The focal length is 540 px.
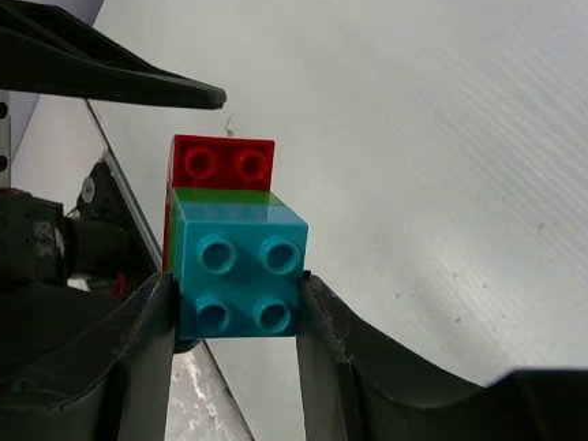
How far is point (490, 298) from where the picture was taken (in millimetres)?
301

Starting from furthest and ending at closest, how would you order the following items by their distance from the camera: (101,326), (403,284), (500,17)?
1. (403,284)
2. (500,17)
3. (101,326)

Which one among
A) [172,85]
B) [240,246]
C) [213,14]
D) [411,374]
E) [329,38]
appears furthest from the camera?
[213,14]

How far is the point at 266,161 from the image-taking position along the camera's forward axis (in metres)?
0.165

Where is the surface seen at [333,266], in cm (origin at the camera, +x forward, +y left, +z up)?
(36.9, -2.6, -3.1)

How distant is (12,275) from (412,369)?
171 millimetres

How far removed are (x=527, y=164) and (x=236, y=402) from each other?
0.903 feet

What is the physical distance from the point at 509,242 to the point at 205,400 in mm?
280

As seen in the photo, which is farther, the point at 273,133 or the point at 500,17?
the point at 273,133

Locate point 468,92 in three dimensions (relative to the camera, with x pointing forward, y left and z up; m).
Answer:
(0.312, -0.097, 0.072)

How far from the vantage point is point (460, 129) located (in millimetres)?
315

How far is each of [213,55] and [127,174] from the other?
0.541ft

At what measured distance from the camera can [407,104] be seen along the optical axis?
0.337 m

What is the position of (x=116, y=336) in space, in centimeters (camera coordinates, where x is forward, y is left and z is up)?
(9.4, 3.2, -2.1)

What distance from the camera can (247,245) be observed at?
0.132 metres

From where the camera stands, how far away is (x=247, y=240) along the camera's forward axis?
5.21 inches

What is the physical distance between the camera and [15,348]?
0.161 metres

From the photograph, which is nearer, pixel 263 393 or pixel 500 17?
pixel 500 17

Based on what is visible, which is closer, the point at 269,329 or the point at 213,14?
the point at 269,329

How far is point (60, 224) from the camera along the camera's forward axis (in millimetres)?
463

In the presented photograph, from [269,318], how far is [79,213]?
0.503 meters

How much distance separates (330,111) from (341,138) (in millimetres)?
22

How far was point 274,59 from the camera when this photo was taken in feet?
1.351
